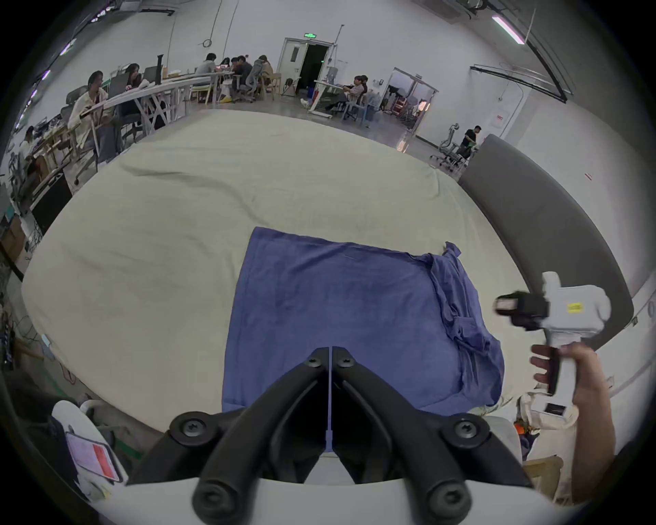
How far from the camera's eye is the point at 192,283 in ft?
0.89

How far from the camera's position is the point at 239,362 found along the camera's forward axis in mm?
229

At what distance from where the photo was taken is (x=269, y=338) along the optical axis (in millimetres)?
262

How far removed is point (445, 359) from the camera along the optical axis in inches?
12.18

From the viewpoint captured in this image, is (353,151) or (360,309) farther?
(353,151)

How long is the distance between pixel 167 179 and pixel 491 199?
62.94 inches

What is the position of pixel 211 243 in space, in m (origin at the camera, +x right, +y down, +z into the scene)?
(-0.220, -0.038, 0.325)

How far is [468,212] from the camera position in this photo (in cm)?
84.4

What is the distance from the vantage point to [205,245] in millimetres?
317

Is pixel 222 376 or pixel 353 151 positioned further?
pixel 353 151

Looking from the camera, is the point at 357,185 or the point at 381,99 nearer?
the point at 357,185

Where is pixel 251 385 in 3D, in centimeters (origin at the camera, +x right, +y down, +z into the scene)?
(-10.3, 16.5, 21.6)

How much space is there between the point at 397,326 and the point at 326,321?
134 millimetres

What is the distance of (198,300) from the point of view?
0.845 ft

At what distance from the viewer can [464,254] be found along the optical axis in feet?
1.83

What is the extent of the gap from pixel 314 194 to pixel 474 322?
50.7 centimetres

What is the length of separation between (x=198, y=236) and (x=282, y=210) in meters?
0.19

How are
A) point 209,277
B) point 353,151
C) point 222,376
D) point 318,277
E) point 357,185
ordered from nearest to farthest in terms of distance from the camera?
point 222,376, point 209,277, point 318,277, point 357,185, point 353,151

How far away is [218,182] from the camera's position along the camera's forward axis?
16.95 inches

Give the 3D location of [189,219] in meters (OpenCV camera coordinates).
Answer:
(-0.293, -0.091, 0.338)

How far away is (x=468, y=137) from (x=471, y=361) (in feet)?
21.73

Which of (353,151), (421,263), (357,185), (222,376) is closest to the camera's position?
(222,376)

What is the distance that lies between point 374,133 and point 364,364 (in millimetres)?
4579
